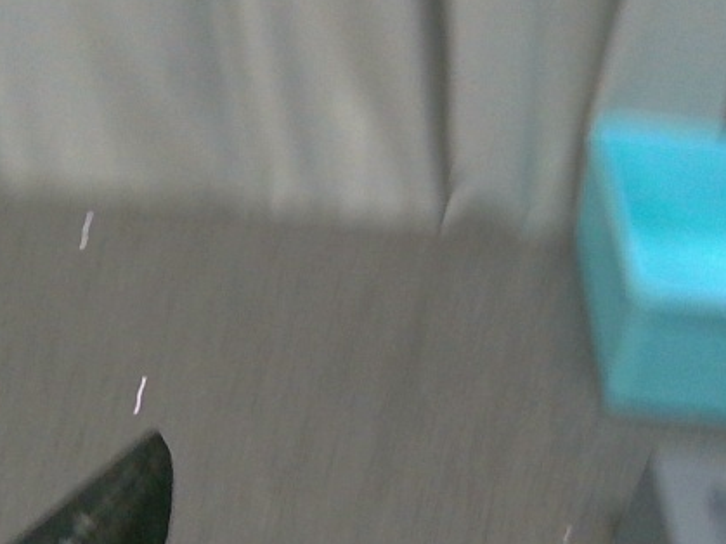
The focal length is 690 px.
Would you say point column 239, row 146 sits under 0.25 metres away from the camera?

No

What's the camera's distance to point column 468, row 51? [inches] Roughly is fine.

Around 21 inches

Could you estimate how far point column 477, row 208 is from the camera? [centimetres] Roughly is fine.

Around 62 centimetres

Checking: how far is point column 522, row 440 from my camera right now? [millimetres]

Around 420 millimetres

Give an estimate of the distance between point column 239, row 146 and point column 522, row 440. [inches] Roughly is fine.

Around 15 inches

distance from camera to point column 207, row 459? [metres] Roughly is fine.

Around 0.40 metres

